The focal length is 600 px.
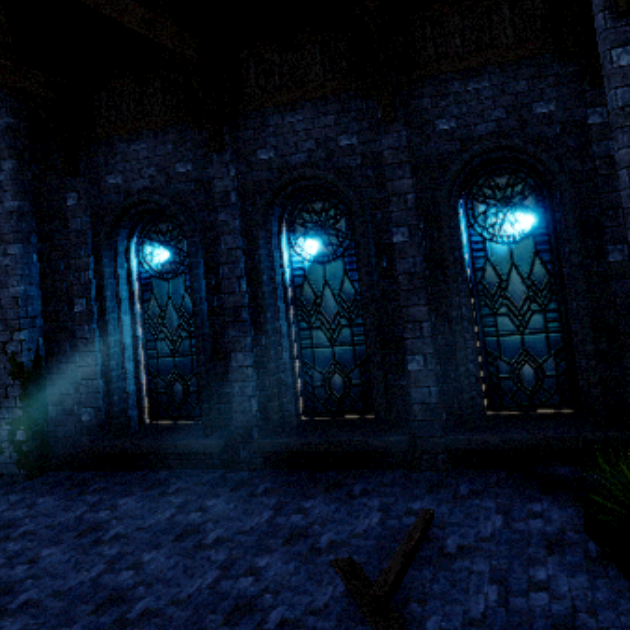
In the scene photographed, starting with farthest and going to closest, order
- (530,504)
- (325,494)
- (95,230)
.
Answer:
(95,230), (325,494), (530,504)

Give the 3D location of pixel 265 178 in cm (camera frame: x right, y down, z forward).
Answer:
(-81, -233, 971)

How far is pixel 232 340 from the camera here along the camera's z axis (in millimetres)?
10216

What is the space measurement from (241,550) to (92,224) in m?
6.31

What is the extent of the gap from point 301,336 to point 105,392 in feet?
12.3

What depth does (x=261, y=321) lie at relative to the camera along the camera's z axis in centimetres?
1006

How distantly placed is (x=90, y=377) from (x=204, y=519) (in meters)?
3.88

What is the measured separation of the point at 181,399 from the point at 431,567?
19.0ft

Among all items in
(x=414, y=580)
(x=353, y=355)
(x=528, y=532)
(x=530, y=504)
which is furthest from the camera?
(x=353, y=355)

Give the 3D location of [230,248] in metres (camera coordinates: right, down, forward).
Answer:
(-1.41, -1.18, 10.02)

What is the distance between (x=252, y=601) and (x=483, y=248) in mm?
5569

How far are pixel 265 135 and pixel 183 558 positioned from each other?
6114 mm

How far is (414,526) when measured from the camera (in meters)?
7.45

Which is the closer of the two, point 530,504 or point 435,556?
point 435,556

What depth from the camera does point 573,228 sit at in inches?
316

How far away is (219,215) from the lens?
1000 centimetres

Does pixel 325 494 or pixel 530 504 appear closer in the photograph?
pixel 530 504

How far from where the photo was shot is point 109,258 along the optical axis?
10.7 meters

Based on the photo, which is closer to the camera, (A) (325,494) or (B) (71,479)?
(A) (325,494)

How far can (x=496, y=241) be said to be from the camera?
9.02 meters

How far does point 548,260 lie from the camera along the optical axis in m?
8.81

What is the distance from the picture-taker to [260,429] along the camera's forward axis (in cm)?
1033

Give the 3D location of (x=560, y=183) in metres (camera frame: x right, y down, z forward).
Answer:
(3.43, -1.86, 8.00)
